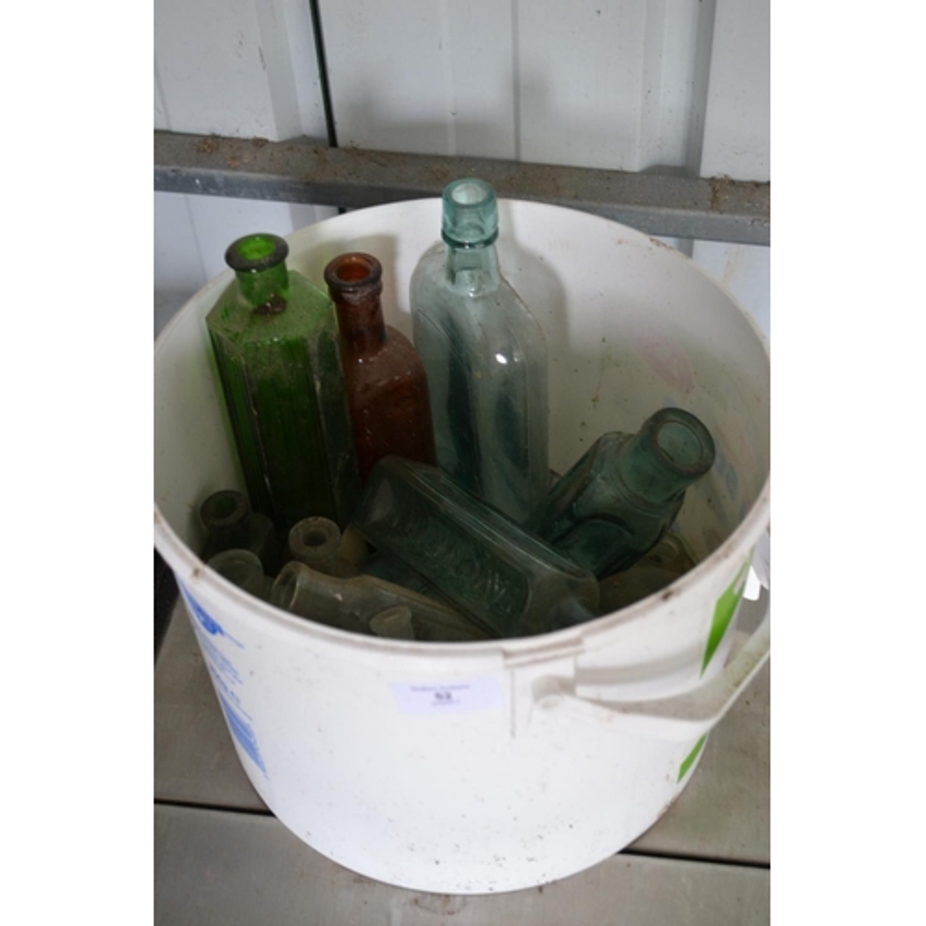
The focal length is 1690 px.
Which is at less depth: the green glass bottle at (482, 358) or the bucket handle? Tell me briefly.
The bucket handle is the nearer one.

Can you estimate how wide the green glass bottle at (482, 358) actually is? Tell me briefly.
Best guess: 6.2 centimeters.

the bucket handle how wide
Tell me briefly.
I'd put it at 1.9 centimeters.

